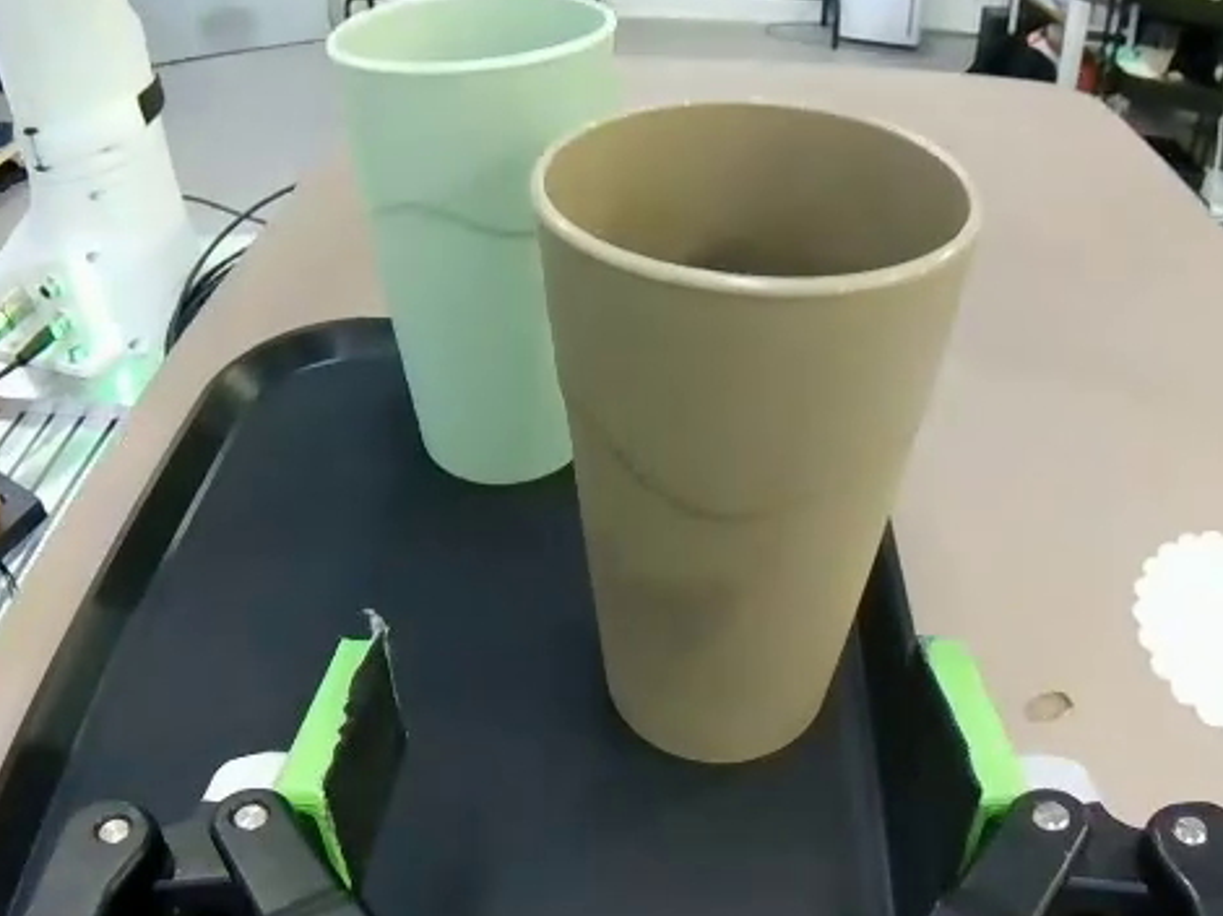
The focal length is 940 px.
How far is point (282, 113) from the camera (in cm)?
302.8
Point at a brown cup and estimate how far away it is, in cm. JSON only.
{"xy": [711, 402], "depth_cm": 15.5}
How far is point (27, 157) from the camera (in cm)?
54.2
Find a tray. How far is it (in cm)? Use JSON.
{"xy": [542, 834], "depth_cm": 23.0}
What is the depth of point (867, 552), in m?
0.20
